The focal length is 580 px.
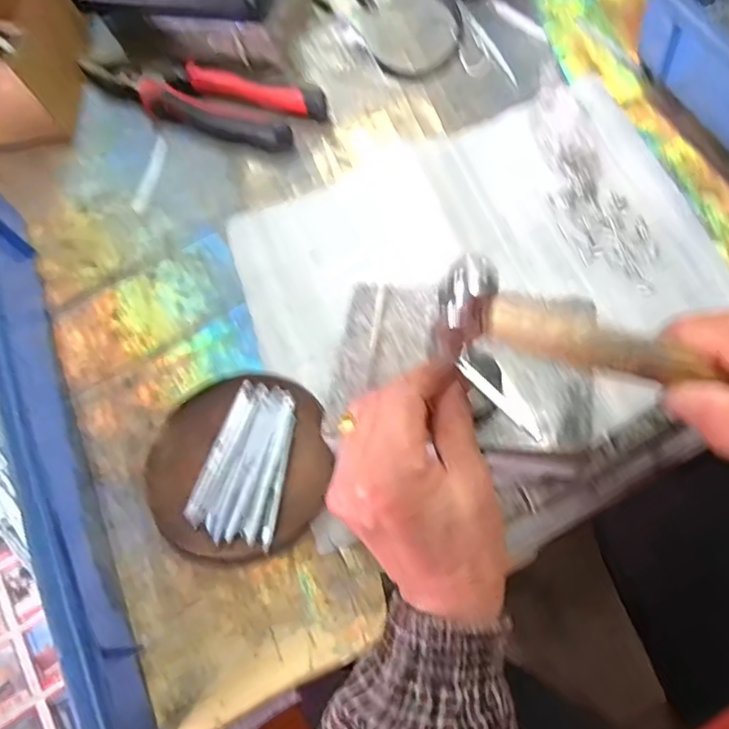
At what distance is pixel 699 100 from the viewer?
418 millimetres

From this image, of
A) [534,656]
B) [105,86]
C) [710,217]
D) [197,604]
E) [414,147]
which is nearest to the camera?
[197,604]

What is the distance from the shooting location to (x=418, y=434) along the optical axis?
237mm

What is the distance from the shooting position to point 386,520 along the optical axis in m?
0.229

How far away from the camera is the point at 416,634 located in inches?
9.40

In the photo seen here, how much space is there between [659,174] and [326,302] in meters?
0.277

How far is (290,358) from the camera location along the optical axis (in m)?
0.416

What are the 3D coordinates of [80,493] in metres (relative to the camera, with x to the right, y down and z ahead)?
(-0.166, 0.079, 0.382)

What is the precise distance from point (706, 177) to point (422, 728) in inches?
16.95

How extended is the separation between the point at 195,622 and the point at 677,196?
446 millimetres

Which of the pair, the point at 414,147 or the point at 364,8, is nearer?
the point at 414,147

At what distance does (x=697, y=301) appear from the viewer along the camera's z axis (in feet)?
1.225

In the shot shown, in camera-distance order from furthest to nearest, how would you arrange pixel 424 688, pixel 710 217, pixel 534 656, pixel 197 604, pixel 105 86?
pixel 534 656
pixel 105 86
pixel 710 217
pixel 197 604
pixel 424 688

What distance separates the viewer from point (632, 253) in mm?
402

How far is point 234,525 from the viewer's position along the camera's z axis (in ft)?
1.191

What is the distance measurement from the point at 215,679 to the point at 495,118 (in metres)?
0.449

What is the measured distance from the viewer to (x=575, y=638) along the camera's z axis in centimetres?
79.7

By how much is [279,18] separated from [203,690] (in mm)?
500

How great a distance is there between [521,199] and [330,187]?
0.495 feet

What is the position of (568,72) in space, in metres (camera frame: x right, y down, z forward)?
(0.181, -0.256, 0.489)

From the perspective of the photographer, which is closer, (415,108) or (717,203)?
(717,203)

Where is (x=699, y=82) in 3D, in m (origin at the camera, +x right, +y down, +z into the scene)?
(0.255, -0.214, 0.406)
